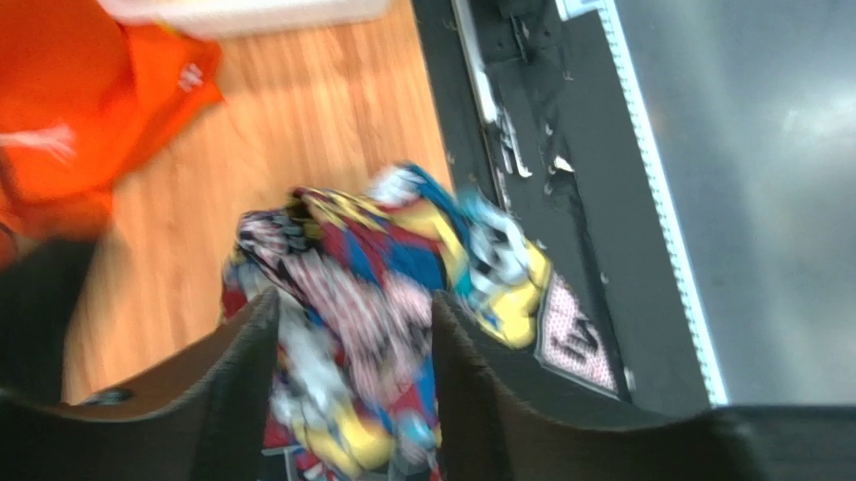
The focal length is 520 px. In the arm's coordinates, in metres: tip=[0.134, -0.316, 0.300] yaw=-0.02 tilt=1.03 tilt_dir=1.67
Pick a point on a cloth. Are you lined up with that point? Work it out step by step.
Cloth: pixel (32, 97)
Going straight down, the gripper lands at: (420, 311)
Offset right in the picture ≈ -0.320 m
Offset up in the picture ≈ 0.175 m
Picture right, in the arm's axes = (cos(yaw), sin(yaw)) = (cos(-0.02), sin(-0.02)) = (1.000, -0.020)
Picture up, in the arm's axes = (-sin(yaw), cos(yaw)) = (0.020, 1.000)
Move = offset right * picture right + offset up * picture up = -0.320 * (1.000, -0.020) + 0.175 * (0.020, 1.000) = (-0.317, 0.181) m
Goal = tip + move = (0.134, -0.316) + (-0.317, 0.181) = (-0.183, -0.135) m
Distance to move = sqrt((-0.317)^2 + 0.181^2) = 0.365 m
Lined up (within 0.02 m)? 0.365 >= 0.02, so no
